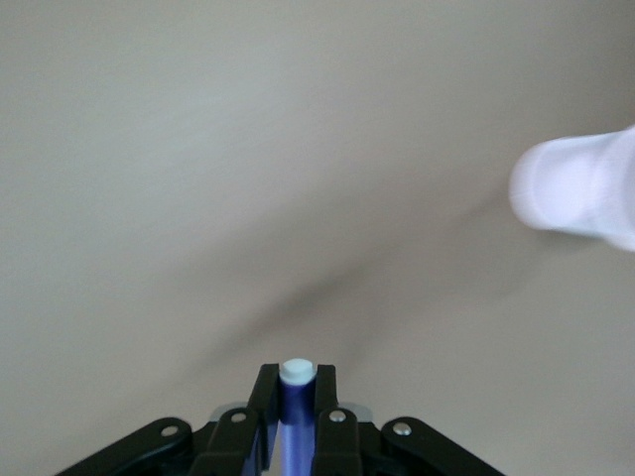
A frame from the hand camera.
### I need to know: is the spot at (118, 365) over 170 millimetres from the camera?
yes

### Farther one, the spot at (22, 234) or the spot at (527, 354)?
the spot at (527, 354)

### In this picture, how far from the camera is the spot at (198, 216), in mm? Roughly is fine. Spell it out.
three hundred four millimetres

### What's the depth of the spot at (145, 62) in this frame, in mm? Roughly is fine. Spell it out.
two hundred eighty millimetres

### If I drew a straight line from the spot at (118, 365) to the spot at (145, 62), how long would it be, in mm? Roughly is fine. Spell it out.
two hundred forty millimetres

